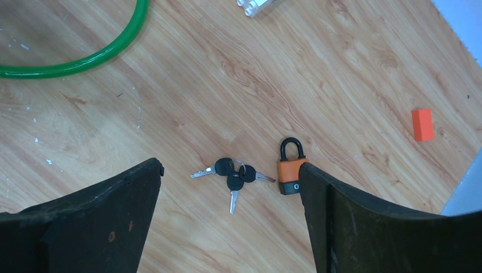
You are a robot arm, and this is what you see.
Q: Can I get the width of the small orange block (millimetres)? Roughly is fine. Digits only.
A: 29
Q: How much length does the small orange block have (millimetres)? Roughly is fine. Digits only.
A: 51
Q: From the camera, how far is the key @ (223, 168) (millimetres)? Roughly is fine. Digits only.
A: 305
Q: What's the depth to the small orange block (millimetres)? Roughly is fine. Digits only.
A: 384
